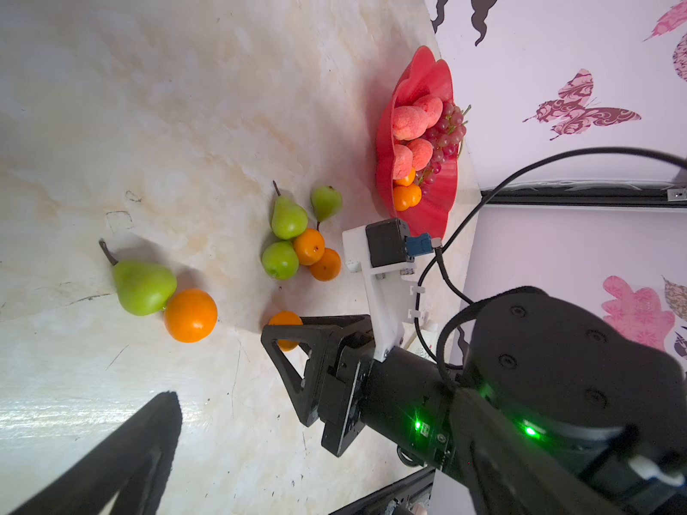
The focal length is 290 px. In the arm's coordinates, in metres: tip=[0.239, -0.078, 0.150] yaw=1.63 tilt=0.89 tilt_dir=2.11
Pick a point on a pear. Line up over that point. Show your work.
Pear: at (144, 281)
Spot straight below the gripper: (148, 313)
Error right in the picture ~ -0.010 m
Error up in the picture ~ 0.026 m
Picture right, in the arm's axes = (cos(yaw), sin(yaw)) = (cos(1.63), sin(1.63)) = (-0.059, 0.998)
Picture up, in the arm's axes = (-sin(yaw), cos(yaw)) = (-0.998, -0.059)
Move = error right * picture right + error up * picture up = -0.010 * (-0.059, 0.998) + 0.026 * (-0.998, -0.059) = (-0.025, -0.012) m
New position = tip + move = (0.239, -0.078) + (-0.025, -0.012) = (0.214, -0.090) m
Length of the move = sqrt((-0.025)**2 + (-0.012)**2) = 0.028 m
Lined up to begin with (within 0.02 m)? 0.028 >= 0.02, so no
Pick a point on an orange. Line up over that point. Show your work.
Orange: at (190, 317)
Spot straight below the gripper: (148, 313)
Error right in the picture ~ 0.015 m
Error up in the picture ~ 0.000 m
Picture right, in the arm's axes = (cos(yaw), sin(yaw)) = (cos(1.63), sin(1.63)) = (-0.059, 0.998)
Picture up, in the arm's axes = (-sin(yaw), cos(yaw)) = (-0.998, -0.059)
Move = error right * picture right + error up * picture up = 0.015 * (-0.059, 0.998) + 0.000 * (-0.998, -0.059) = (-0.001, 0.015) m
New position = tip + move = (0.239, -0.078) + (-0.001, 0.015) = (0.238, -0.063) m
Length of the move = sqrt((-0.001)**2 + 0.015**2) = 0.015 m
Lined up to begin with (within 0.02 m)? 0.015 < 0.02, so yes
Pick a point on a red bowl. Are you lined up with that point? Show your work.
Red bowl: at (427, 77)
Spot straight below the gripper: (148, 313)
Error right in the picture ~ 0.351 m
Error up in the picture ~ 0.236 m
Picture right, in the arm's axes = (cos(yaw), sin(yaw)) = (cos(1.63), sin(1.63)) = (-0.059, 0.998)
Picture up, in the arm's axes = (-sin(yaw), cos(yaw)) = (-0.998, -0.059)
Move = error right * picture right + error up * picture up = 0.351 * (-0.059, 0.998) + 0.236 * (-0.998, -0.059) = (-0.256, 0.336) m
New position = tip + move = (0.239, -0.078) + (-0.256, 0.336) = (-0.017, 0.258) m
Length of the move = sqrt((-0.256)**2 + 0.336**2) = 0.422 m
Lined up (within 0.02 m)? 0.422 >= 0.02, so no
